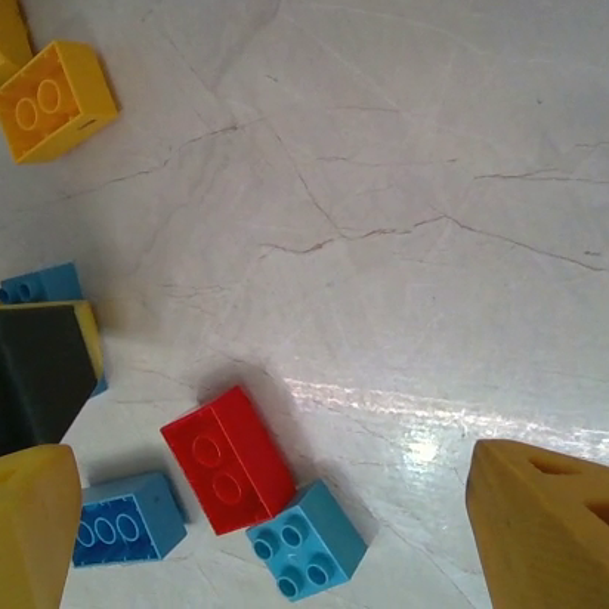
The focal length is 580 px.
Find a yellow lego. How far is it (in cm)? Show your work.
Pixel: (56, 102)
Endpoints: (28, 66), (79, 143)
Size in pixels = √((79 − 28)² + (143 − 66)²) = 92 px
Actual size ≈ 3.6 cm
Depth = focal length × actual size ÷ size in pixels = 580 × 3.6 ÷ 92 = 22.7 cm
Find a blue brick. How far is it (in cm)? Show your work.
Pixel: (309, 546)
Endpoints: (272, 571), (349, 518)
Size in pixels = √((349 − 272)² + (571 − 518)²) = 93 px
Actual size ≈ 3.6 cm
Depth = focal length × actual size ÷ size in pixels = 580 × 3.6 ÷ 93 = 22.5 cm
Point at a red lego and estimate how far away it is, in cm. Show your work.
Pixel: (228, 454)
Endpoints: (201, 406), (263, 521)
Size in pixels = √((263 − 201)² + (521 − 406)²) = 131 px
Actual size ≈ 4.8 cm
Depth = focal length × actual size ÷ size in pixels = 580 × 4.8 ÷ 131 = 21.3 cm
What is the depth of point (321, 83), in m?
0.20
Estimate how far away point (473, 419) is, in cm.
19.0
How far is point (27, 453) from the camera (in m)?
0.09
